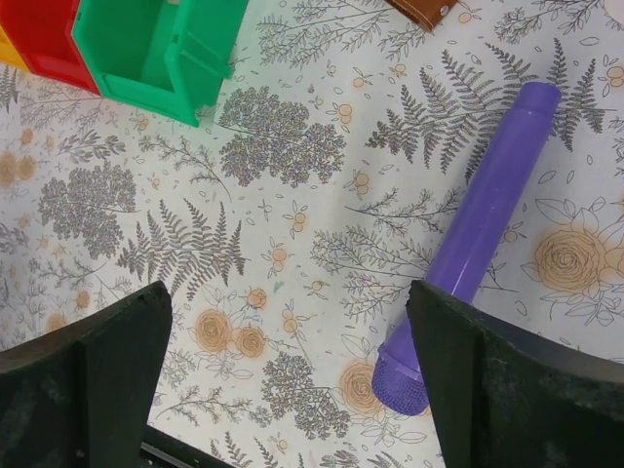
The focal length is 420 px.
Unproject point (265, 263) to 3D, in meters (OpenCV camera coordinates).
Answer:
(-0.041, 0.026, 0.369)

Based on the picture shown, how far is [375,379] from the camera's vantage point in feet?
0.969

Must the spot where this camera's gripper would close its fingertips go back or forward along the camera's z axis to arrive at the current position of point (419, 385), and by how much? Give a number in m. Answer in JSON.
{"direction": "forward", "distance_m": 0.124}

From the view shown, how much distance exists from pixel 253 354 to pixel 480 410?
0.296 m

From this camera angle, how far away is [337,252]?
34.5cm

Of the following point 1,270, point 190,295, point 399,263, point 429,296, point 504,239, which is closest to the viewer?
point 429,296

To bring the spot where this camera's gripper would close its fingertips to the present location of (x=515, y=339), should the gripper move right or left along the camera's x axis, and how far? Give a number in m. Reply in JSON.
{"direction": "right", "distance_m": 0.052}

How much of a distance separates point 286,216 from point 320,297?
0.075 metres

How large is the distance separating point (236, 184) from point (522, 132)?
23.1cm

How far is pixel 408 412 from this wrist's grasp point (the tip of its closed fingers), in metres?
0.184

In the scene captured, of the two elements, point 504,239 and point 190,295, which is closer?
point 504,239

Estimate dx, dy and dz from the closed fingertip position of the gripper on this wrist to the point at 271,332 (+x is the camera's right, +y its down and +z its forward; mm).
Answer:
(-27, 66, 215)

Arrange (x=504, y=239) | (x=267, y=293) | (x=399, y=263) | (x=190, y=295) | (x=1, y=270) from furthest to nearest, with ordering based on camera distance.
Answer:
(x=1, y=270) > (x=190, y=295) > (x=267, y=293) > (x=399, y=263) > (x=504, y=239)

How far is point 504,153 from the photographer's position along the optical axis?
275mm

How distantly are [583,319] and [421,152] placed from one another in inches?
6.16

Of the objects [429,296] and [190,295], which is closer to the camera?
[429,296]

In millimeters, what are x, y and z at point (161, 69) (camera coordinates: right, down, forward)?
(-152, -165, 418)

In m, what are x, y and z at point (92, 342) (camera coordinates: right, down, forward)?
(-0.048, 0.024, 0.089)

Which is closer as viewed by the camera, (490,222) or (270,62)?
(490,222)

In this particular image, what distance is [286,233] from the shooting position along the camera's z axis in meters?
0.363

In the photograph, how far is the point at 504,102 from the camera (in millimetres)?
304

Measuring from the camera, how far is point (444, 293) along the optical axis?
0.128 m

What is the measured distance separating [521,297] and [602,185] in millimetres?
88

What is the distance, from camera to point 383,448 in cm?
32.4

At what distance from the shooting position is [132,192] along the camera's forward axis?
0.430 metres

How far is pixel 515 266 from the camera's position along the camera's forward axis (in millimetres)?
297

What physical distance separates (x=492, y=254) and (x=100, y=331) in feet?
0.808
